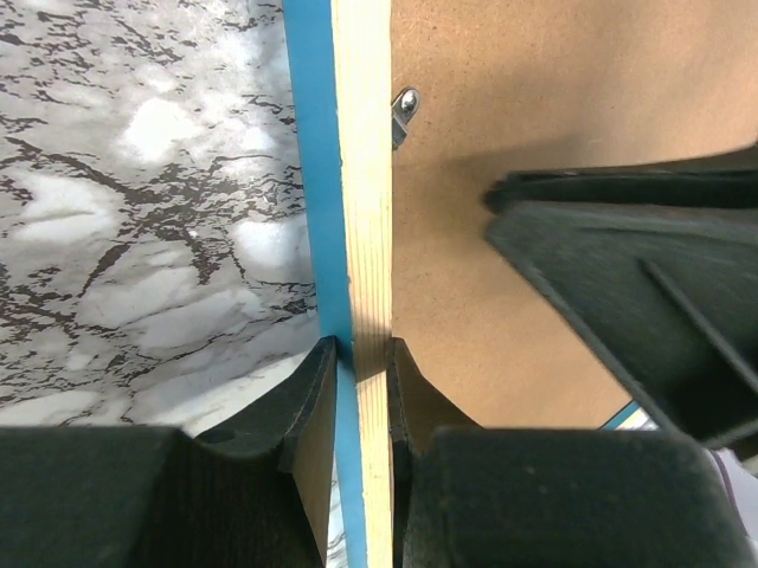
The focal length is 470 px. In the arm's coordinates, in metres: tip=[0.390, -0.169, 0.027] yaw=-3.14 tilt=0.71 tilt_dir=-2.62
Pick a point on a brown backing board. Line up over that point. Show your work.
Brown backing board: at (546, 83)
Where the gripper would land: (361, 348)
Offset right in the picture ≈ 0.076 m
Offset up in the picture ≈ 0.074 m
Picture right, in the arm's axes = (cos(yaw), sin(yaw)) = (cos(-3.14), sin(-3.14)) = (-1.000, -0.002)
Picture up, in the arm's axes = (-sin(yaw), cos(yaw)) = (0.002, -1.000)
Move = offset right · picture right + offset up · picture up = 0.076 · (-1.000, -0.002) + 0.074 · (0.002, -1.000) = (-0.076, -0.074) m
Target = tip + move = (0.390, -0.169) + (-0.076, -0.074) = (0.314, -0.243) m
Length of the move = √((-0.076)² + (-0.074)²) = 0.106 m
Already lined up (within 0.02 m)? 0.106 ≥ 0.02, so no
